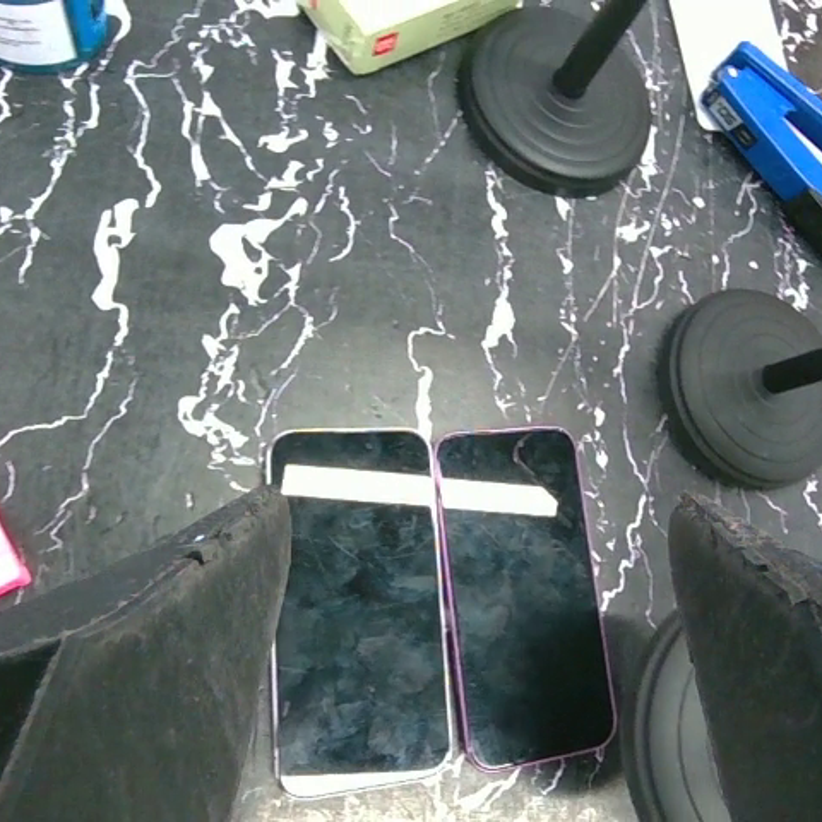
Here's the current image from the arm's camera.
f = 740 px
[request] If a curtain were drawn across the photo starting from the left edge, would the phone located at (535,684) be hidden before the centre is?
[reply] no
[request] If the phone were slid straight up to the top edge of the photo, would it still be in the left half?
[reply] no
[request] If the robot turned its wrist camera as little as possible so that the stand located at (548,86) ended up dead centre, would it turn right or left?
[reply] right
